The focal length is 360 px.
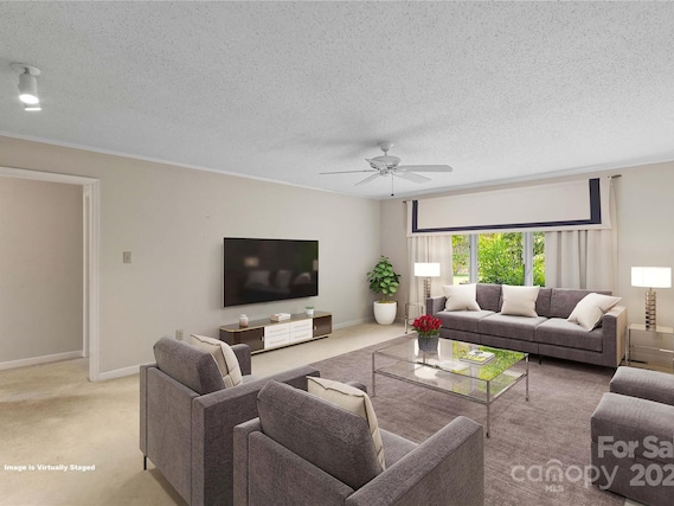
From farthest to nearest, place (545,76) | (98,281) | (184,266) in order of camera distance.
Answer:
(184,266) → (98,281) → (545,76)

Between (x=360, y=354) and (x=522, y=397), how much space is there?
2.05m

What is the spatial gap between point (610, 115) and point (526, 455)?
2735mm

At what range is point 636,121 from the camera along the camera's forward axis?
3066 millimetres

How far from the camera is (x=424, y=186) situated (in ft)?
20.2

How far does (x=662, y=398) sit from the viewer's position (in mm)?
2380

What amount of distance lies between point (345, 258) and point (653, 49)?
17.0 feet

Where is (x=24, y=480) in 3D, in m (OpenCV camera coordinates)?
(-1.92, 1.40, 2.23)

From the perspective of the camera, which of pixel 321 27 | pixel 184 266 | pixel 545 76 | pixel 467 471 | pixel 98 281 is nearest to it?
pixel 467 471

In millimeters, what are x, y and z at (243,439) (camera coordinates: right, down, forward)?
(-406, 810, 1569)

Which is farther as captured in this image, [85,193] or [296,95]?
[85,193]

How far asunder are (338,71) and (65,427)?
3401mm

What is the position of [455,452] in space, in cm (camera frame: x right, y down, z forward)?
(47, 79, 143)

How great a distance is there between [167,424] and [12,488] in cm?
107

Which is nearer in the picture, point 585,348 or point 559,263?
point 585,348

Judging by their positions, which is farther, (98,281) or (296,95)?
(98,281)

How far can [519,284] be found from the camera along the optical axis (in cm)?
573

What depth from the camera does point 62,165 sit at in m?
3.73

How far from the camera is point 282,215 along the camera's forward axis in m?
5.72

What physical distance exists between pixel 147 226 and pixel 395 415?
11.3ft

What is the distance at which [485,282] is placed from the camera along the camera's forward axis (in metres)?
6.17

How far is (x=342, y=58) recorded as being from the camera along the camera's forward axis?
210 cm

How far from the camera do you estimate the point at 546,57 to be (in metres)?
2.07
